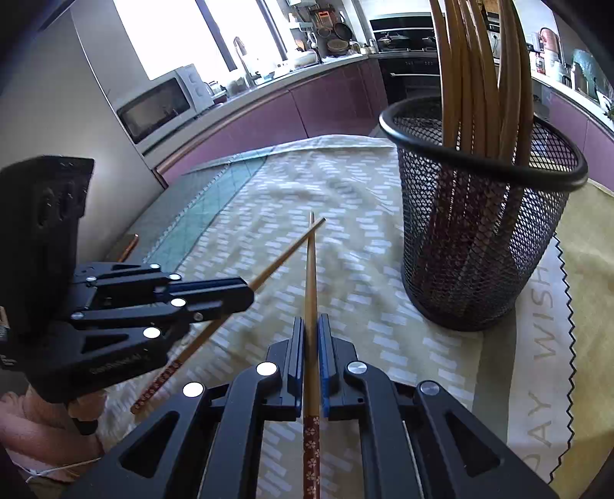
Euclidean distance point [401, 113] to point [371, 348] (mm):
118
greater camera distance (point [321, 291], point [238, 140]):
point [238, 140]
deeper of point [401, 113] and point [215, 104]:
point [215, 104]
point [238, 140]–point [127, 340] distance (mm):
824
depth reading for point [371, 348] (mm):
119
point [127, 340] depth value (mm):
76
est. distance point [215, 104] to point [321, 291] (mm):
1097
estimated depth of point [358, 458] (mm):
83
